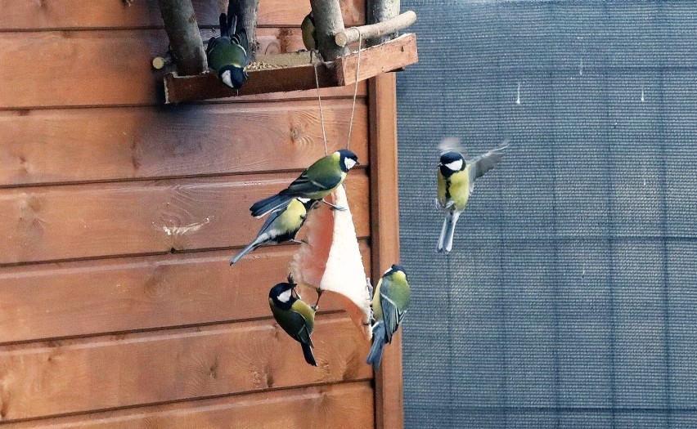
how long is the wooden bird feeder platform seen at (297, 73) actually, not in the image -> about 0.33 m
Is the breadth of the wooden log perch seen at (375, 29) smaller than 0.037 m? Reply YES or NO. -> YES
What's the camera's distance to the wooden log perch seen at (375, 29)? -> about 1.56 m
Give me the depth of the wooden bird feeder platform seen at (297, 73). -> about 1.53 m
